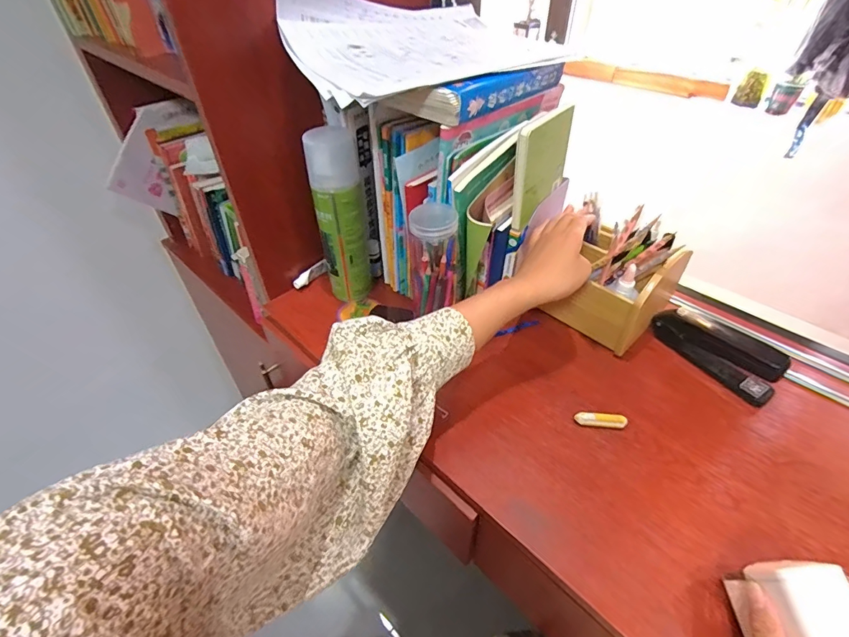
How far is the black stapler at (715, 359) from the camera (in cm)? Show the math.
Edge pixels: (655, 315), (774, 394)
Actual size: about 18.4 cm
Size in pixels = sqrt((774 - 655)^2 + (394 - 315)^2) = 143 px
Focal length: about 420 px
Distance = focal length * actual size / size in pixels = 420 * 18.4 / 143 = 54.0 cm
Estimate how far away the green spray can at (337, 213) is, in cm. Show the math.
Edge pixels: (324, 125), (358, 301)
Actual size: about 25.4 cm
Size in pixels = sqrt((358 - 324)^2 + (301 - 125)^2) = 179 px
Distance = focal length * actual size / size in pixels = 420 * 25.4 / 179 = 59.6 cm
